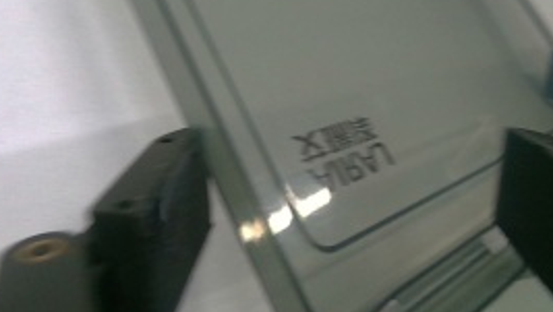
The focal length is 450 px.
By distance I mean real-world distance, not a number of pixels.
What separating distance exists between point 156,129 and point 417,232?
0.08m

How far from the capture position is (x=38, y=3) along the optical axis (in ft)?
0.36

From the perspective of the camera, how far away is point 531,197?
8.3 cm

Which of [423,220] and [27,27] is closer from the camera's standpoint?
[27,27]

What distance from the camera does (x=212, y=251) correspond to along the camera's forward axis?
9.5 cm

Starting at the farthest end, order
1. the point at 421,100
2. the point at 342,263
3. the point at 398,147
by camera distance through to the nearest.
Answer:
the point at 421,100 → the point at 398,147 → the point at 342,263

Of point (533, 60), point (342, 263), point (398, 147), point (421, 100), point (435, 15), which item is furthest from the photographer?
point (533, 60)

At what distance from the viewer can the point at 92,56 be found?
0.11 metres

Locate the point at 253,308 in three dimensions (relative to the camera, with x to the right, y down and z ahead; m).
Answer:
(-0.005, 0.035, 0.103)

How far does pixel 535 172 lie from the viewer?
82 millimetres

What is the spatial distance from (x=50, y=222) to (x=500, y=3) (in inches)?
9.55

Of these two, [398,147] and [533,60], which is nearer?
[398,147]

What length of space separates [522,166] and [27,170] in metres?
0.10

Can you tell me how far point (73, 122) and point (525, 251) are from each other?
0.10 m

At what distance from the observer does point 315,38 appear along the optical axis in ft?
0.47

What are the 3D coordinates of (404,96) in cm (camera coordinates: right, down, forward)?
(4.7, -2.2, 16.1)

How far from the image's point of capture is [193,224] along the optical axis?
8.1cm

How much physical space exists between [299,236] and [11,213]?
0.188 ft

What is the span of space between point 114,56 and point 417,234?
0.09 metres

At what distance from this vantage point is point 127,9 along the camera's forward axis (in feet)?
0.40

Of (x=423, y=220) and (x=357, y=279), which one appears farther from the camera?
(x=423, y=220)

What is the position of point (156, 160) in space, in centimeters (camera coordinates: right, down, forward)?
(-2.0, 0.1, 7.9)

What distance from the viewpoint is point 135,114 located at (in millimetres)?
110
